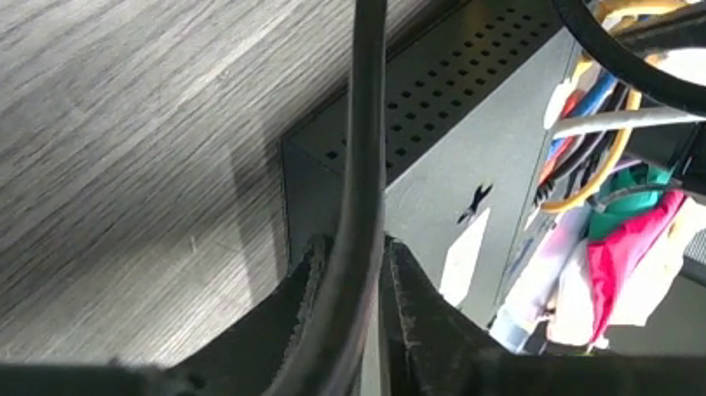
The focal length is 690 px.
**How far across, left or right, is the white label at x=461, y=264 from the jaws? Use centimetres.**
right: 3.1

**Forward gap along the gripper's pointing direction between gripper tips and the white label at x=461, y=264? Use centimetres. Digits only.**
2.8

